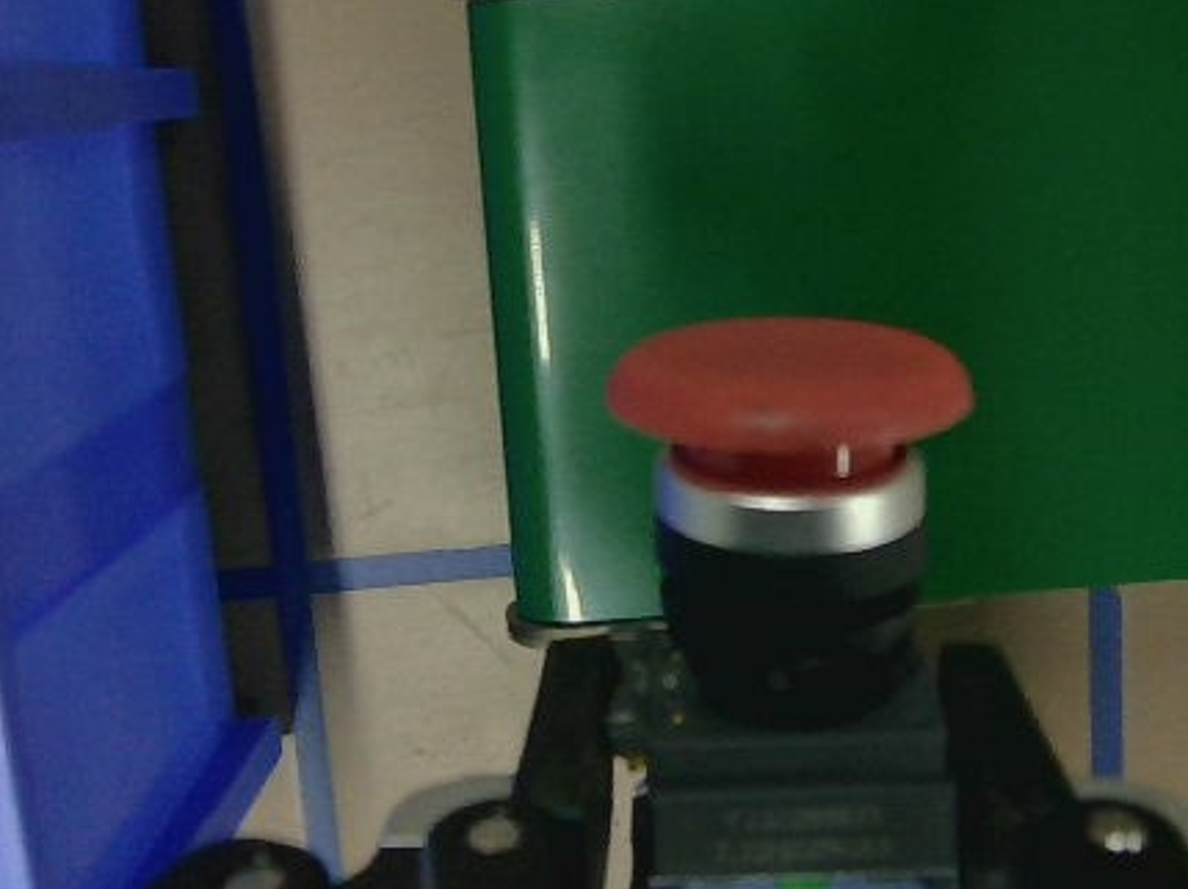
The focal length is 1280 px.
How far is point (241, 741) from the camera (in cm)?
36.4
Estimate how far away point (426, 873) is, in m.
0.106
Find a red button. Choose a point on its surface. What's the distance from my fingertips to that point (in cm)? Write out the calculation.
Where the fingertips would meet: at (791, 715), depth ≈ 16.0 cm
Red button: at (780, 382), depth ≈ 15.2 cm
Ahead = object depth - fingertip depth = 15.2 - 16.0 = -0.8 cm
Right of the fingertips ≈ -0.2 cm
Down from the fingertips ≈ -4.3 cm
Distance = √(ahead² + right² + down²) = √((-0.8)² + (-0.2)² + (-4.3)²) = 4.4 cm
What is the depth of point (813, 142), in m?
0.294
